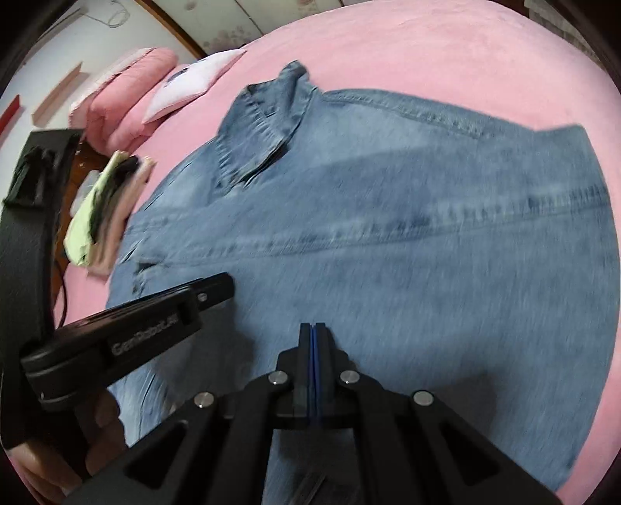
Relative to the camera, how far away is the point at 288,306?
0.134 meters

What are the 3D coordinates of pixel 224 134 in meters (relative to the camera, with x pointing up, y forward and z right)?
(0.165, 0.251, -0.108)

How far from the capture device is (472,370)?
77 millimetres

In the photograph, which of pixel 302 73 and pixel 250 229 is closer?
pixel 250 229

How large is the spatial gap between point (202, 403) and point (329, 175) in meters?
0.150

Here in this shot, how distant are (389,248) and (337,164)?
7.5cm

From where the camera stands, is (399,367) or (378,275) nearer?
(399,367)

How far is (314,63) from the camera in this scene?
27.4 centimetres

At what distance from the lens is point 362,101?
0.167 meters

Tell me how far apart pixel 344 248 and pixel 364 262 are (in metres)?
0.015

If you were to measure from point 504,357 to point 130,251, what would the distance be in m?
0.404

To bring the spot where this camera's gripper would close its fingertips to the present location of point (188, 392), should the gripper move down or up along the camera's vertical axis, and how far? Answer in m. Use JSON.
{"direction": "down", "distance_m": 0.056}

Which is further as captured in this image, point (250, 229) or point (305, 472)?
point (250, 229)

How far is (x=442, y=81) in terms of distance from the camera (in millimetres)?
144

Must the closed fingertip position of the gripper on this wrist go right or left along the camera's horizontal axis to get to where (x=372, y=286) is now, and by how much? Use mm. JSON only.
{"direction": "right", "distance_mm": 29}

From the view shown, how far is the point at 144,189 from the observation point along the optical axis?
0.401 m

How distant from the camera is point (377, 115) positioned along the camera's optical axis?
0.508 feet

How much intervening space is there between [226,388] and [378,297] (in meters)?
0.108

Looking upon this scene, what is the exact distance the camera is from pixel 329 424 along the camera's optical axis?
0.066 metres

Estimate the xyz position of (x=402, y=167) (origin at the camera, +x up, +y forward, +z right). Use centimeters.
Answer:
(6.2, 13.1, 5.6)

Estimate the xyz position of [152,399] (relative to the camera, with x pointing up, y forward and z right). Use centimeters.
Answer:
(-12.2, 15.9, -14.7)

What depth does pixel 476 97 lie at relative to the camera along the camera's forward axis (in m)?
0.123

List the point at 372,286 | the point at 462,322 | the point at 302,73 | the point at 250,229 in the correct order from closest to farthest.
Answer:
1. the point at 462,322
2. the point at 372,286
3. the point at 250,229
4. the point at 302,73

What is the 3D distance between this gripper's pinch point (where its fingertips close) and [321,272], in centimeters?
3.4

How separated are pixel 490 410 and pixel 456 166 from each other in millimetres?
131

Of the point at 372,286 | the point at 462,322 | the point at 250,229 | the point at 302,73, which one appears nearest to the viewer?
the point at 462,322

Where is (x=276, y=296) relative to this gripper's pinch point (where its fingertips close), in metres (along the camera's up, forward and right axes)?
(0.019, 0.011, -0.022)
